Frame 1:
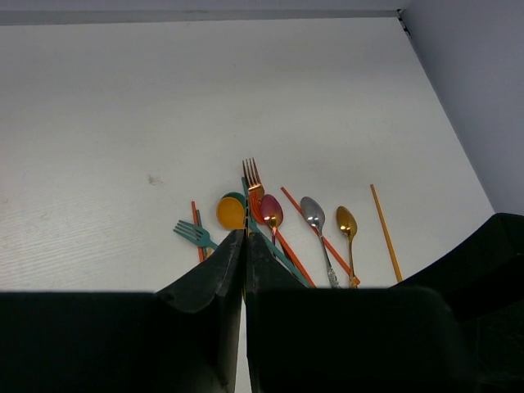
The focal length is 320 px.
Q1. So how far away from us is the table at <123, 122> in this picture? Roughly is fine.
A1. 437 millimeters.

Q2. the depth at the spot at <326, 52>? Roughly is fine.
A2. 608 millimeters.

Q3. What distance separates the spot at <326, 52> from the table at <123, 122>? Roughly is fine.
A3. 398 millimeters.

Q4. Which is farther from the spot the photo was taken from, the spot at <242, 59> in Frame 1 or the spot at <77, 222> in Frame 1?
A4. The spot at <242, 59> in Frame 1.

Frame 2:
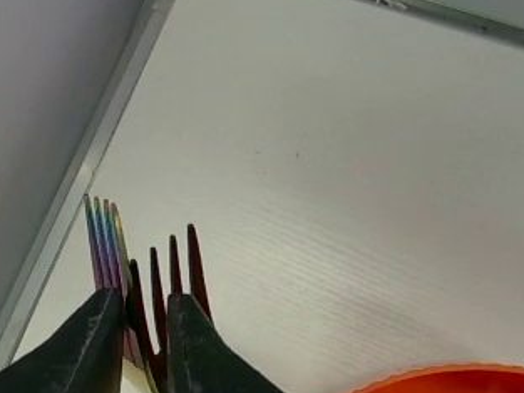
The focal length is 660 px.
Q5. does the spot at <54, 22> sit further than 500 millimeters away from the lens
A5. No.

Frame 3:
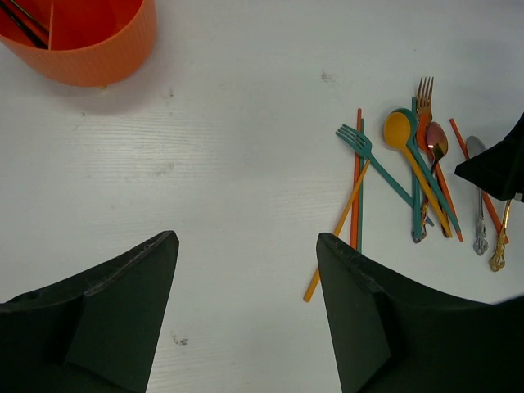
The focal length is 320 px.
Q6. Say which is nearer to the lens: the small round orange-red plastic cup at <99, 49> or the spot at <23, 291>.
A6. The small round orange-red plastic cup at <99, 49>.

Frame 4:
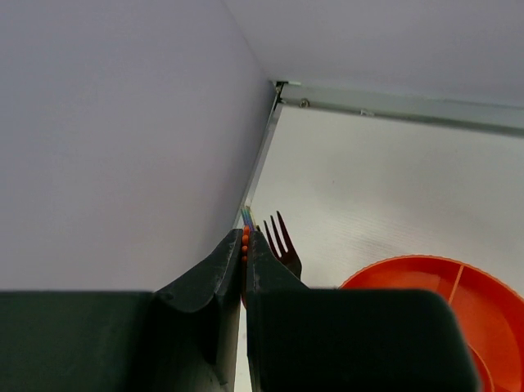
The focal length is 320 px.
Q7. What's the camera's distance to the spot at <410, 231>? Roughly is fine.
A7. 313 millimeters.

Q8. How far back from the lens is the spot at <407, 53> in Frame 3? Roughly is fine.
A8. 429 millimeters.

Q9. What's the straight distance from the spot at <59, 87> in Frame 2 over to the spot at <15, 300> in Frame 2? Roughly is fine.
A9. 112 millimeters.

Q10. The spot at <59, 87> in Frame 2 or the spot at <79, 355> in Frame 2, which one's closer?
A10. The spot at <79, 355> in Frame 2.

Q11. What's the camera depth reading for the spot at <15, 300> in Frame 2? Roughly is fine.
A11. 322 millimeters.

